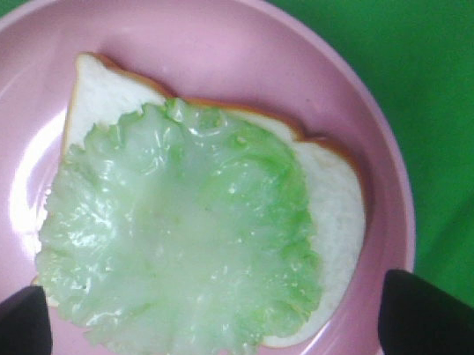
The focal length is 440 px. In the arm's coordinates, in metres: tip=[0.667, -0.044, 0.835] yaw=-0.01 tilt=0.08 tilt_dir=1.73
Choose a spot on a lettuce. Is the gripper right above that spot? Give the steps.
Lettuce: at (180, 246)
Where the gripper would land: (205, 232)
Error right in the image ≈ -0.011 m
Error up in the image ≈ -0.006 m
Image right, in the arm's axes = (cos(yaw), sin(yaw)) = (cos(-0.01), sin(-0.01)) = (1.000, -0.010)
Image up, in the arm's axes = (-sin(yaw), cos(yaw)) = (0.010, 1.000)
Move = error right * image right + error up * image up = -0.011 * (1.000, -0.010) + (-0.006) * (0.010, 1.000) = (-0.011, -0.006) m
Goal = tip + move = (0.667, -0.044) + (-0.011, -0.006) = (0.656, -0.050) m
Distance to move = sqrt((-0.011)^2 + (-0.006)^2) = 0.013 m
Lined up (within 0.02 m)? 0.013 < 0.02, so yes
